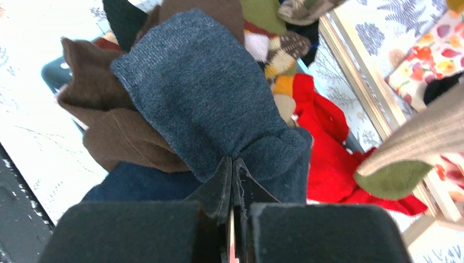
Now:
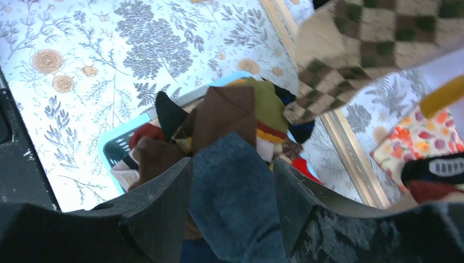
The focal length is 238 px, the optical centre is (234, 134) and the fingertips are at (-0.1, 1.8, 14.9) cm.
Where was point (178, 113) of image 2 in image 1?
[135, 13]
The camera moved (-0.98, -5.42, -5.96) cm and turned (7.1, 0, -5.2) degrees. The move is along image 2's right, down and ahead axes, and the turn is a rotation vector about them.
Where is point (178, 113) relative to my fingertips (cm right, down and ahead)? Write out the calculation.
Same point in image 1: (135, 13)
Lens distortion: small
With the camera's turn undone = (135, 13) rotated by (-7.1, 0, 5.2) degrees = (150, 40)
Parallax in y = 40 - 113 = -73 px
Pixels from centre = 40 - 134 = -94 px
Depth = (focal length × move down - pixels from centre × move ahead) / parallax = (238 × (-5.42) - (-94) × (-5.96)) / (-73) = (-1289.96 - 560.24) / (-73) = -1850.2 / (-73) = 25.3 cm
Right of the camera = (x - centre x) × depth / focal length = (178 - 234) × 25.3 / 238 = -6.0 cm
Down from the camera = (y - centre y) × depth / focal length = (113 - 134) × 25.3 / 238 = -2.2 cm
From the fingertips = (right, down, depth) - fingertips = (-6.0, -2.2, 25.3) - (-0.1, 1.8, 14.9) = (-5.9, -4.0, 10.4) cm
Would closing now pinch that exact spot? no
